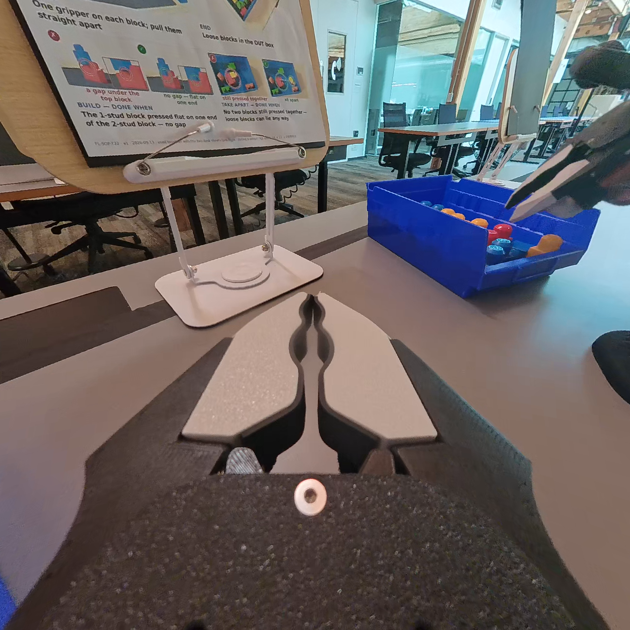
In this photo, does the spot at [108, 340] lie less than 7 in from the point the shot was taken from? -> No
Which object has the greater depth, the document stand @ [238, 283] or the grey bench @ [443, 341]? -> document stand
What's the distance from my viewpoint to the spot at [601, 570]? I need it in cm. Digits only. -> 15.3
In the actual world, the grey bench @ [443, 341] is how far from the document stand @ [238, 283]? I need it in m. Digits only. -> 0.287
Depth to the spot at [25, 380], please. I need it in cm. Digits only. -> 26.1
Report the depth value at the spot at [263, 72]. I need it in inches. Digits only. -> 12.4
